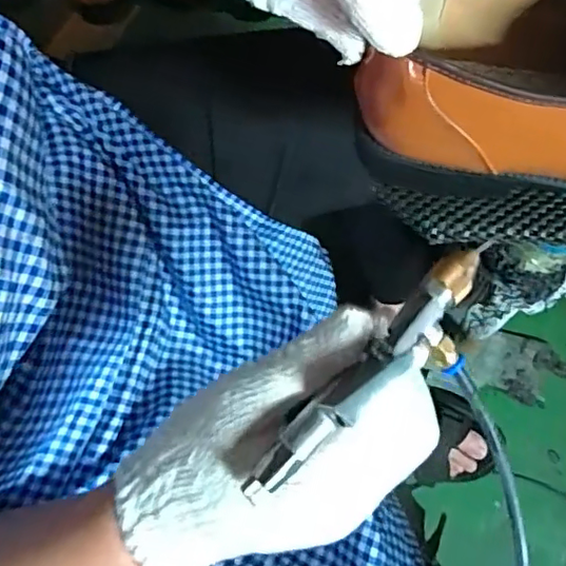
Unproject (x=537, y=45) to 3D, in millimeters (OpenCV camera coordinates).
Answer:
(127, -118, 275)

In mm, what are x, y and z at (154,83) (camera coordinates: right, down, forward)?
(-105, -173, 520)

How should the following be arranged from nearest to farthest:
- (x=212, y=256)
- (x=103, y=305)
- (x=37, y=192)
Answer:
(x=37, y=192), (x=103, y=305), (x=212, y=256)

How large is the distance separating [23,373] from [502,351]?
2.287 ft

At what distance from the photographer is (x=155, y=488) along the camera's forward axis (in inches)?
10.42

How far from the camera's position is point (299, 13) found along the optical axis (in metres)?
0.246

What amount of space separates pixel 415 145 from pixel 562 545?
0.800m

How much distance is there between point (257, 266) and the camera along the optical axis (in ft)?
1.627

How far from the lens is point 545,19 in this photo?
0.848ft

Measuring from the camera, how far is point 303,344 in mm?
247

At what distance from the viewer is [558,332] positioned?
0.909 meters

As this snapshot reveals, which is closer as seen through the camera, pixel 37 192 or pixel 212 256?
pixel 37 192

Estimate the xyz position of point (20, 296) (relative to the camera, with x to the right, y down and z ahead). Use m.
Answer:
(-0.121, 0.002, 0.317)

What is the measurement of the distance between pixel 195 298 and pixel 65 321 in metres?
0.112

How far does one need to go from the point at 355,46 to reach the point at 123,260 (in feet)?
0.933

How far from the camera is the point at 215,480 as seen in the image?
0.825 ft

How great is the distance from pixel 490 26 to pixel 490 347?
2.337 feet

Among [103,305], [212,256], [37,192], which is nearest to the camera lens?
[37,192]

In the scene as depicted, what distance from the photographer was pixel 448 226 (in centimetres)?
29.7

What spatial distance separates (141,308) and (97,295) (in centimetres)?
4.5

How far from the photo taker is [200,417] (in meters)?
0.259

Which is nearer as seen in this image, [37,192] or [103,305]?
[37,192]
